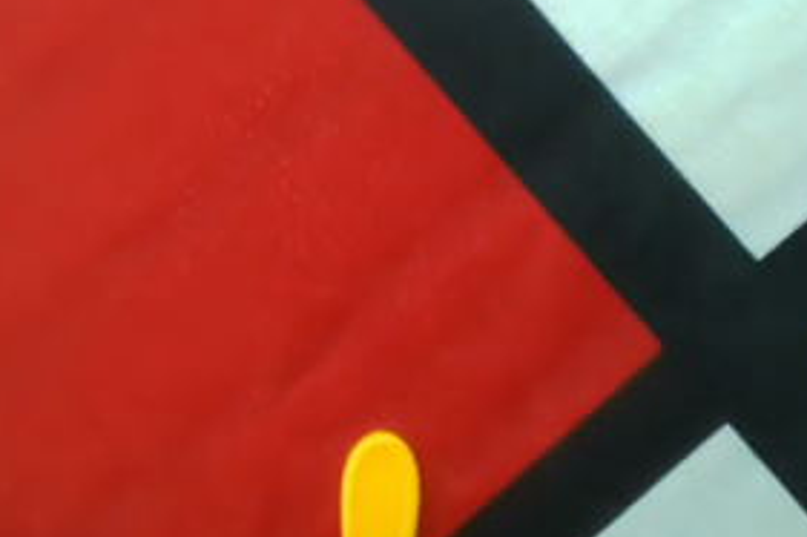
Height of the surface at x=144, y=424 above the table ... 0.000m.
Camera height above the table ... 0.280m.
